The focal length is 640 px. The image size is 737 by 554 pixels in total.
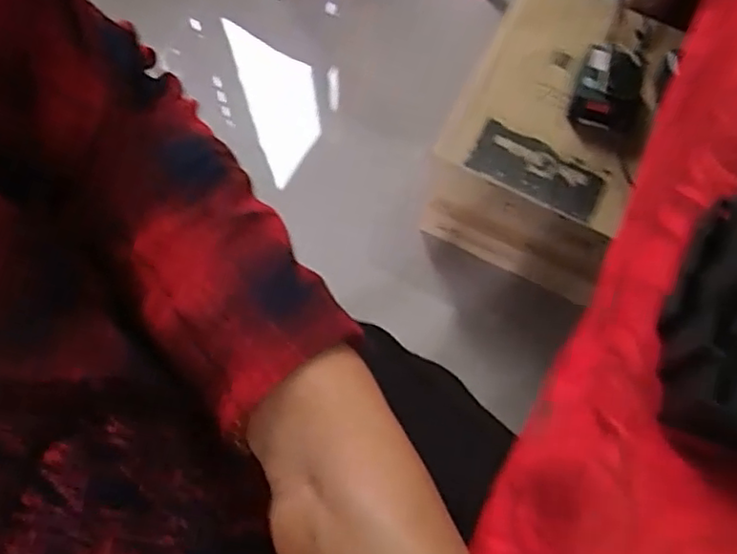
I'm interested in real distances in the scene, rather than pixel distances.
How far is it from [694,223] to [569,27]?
0.571 m

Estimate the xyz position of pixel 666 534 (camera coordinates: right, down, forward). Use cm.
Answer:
(14.2, 12.2, 30.4)

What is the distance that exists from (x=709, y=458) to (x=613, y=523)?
0.225 ft

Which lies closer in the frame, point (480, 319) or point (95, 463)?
point (95, 463)

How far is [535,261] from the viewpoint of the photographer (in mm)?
848

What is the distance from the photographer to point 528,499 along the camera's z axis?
34.8cm

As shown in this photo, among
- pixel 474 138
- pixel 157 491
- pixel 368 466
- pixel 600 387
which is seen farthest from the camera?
pixel 474 138

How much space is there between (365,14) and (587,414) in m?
1.429

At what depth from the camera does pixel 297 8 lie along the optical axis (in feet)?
5.369

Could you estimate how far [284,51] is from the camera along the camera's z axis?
1.801m

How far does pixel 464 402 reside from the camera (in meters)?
0.443

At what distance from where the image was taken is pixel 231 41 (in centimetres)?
182.1

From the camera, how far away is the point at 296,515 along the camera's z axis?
0.708 ft

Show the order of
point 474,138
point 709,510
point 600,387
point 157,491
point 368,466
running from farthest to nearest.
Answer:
point 474,138 → point 600,387 → point 709,510 → point 157,491 → point 368,466

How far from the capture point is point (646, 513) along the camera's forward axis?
308 mm

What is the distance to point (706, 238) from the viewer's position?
35.4 cm

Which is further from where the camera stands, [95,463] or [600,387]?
[600,387]

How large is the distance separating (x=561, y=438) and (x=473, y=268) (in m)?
0.564

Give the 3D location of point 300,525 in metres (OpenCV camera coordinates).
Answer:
(-0.023, 0.083, 0.214)

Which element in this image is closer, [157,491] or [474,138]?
[157,491]

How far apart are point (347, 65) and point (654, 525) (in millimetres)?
1602

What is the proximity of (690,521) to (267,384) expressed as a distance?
0.221m

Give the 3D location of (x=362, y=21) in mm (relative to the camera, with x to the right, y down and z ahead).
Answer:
(-16, -639, 1597)
